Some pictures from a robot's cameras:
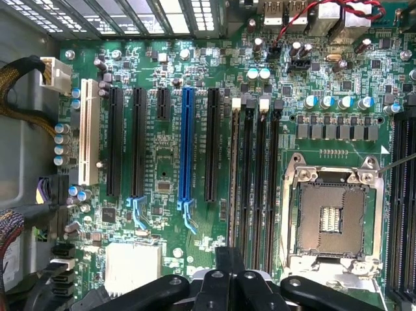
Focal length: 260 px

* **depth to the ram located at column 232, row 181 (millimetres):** 206
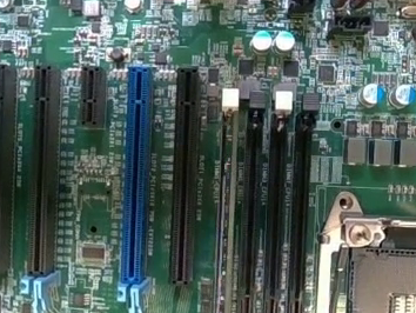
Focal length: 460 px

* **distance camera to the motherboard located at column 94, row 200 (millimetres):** 202
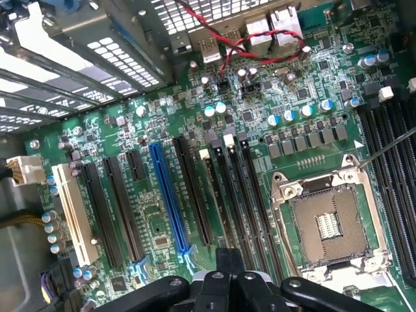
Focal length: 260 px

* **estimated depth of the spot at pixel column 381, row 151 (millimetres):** 164
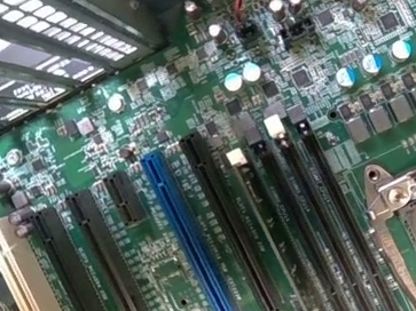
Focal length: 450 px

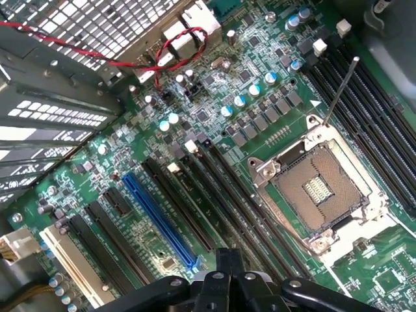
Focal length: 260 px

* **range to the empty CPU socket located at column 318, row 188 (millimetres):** 201
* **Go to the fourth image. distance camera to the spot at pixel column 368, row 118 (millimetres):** 195
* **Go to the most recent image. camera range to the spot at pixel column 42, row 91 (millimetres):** 122
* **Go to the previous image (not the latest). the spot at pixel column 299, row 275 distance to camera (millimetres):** 204
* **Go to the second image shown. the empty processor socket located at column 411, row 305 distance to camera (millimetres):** 194
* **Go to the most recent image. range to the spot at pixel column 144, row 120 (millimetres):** 210
